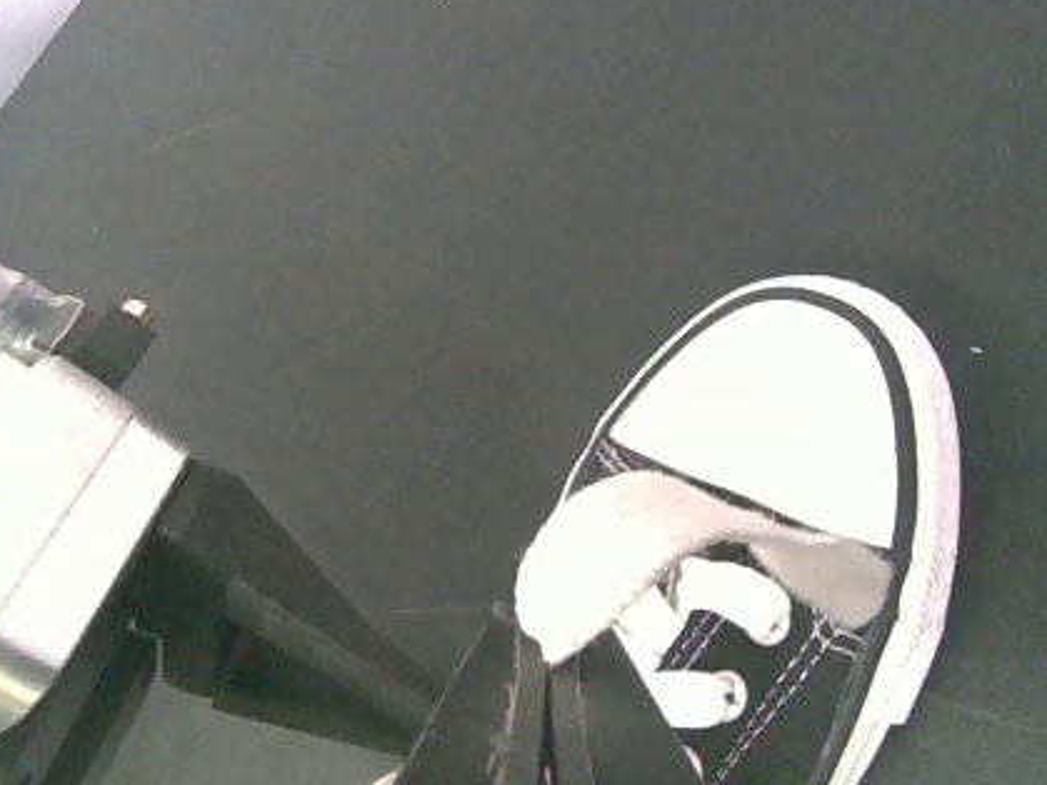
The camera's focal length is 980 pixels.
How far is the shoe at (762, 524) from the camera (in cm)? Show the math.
Physical size ≈ 8.6 cm
Endpoints: (618, 401), (927, 666)
Apparent size = √((927 − 618)² + (666 − 401)²) = 407 px
Distance from the camera = focal length × physical size / apparent size = 980 × 8.6 / 407 = 20.7 cm
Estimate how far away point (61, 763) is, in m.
0.181
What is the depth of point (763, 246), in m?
0.269
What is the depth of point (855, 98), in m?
0.273
